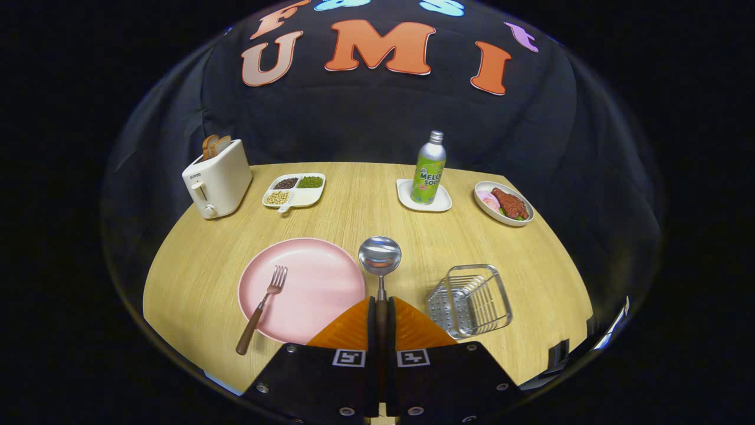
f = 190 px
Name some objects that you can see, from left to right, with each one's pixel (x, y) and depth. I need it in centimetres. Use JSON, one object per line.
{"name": "fork with brown handle", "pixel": [278, 279], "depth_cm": 26.5}
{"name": "white divided dish", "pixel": [298, 198], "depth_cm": 42.5}
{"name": "pink plate", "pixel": [323, 281], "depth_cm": 27.7}
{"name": "green soda bottle", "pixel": [432, 156], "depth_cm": 36.0}
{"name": "white divided dish", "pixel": [442, 202], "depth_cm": 46.4}
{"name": "metal wire basket", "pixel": [472, 300], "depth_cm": 26.1}
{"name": "brown cooked meat", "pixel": [512, 207], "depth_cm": 43.1}

